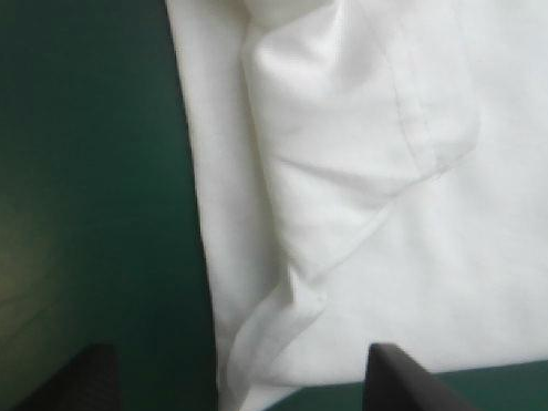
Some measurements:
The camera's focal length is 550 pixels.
finger alignment to the white cloth at (396,152) ... 40mm right; 42mm up
the white cloth at (396,152) approach depth from the jaw tips ... 44mm
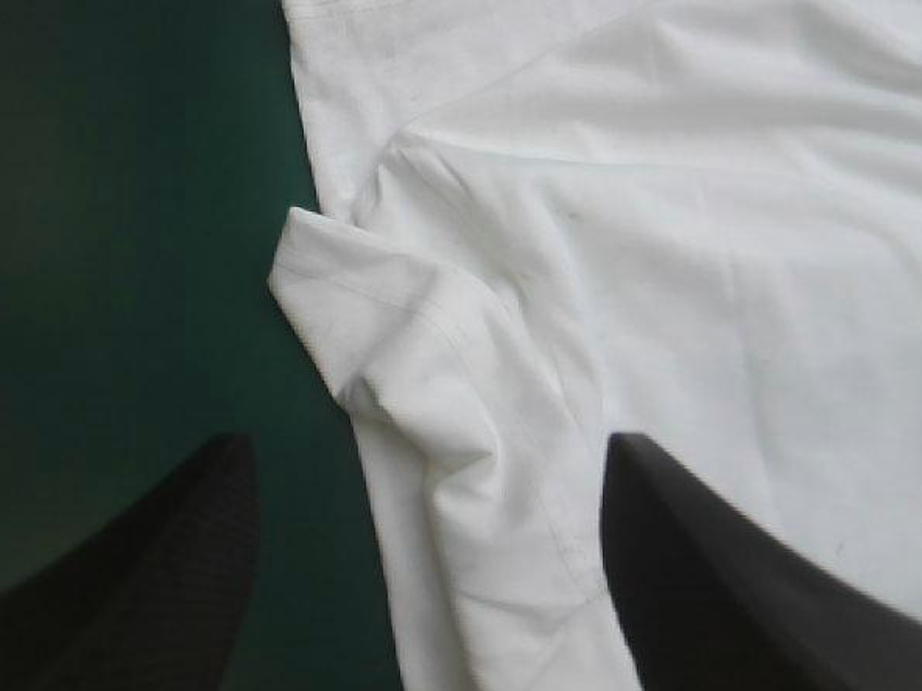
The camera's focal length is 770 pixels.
finger alignment to the white cloth at (626,182) ... 79mm right; 1mm up
the white cloth at (626,182) approach depth from the jaw tips ... 200mm
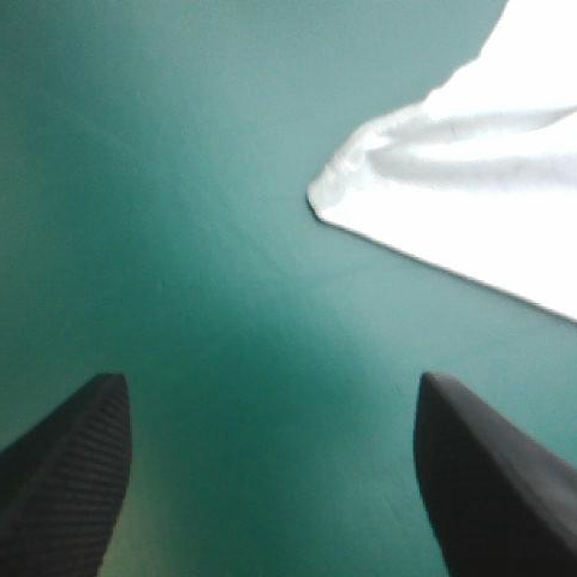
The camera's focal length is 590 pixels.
finger alignment to the white cloth at (515,179) ... 96mm right; 18mm up
the white cloth at (515,179) approach depth from the jaw tips ... 130mm
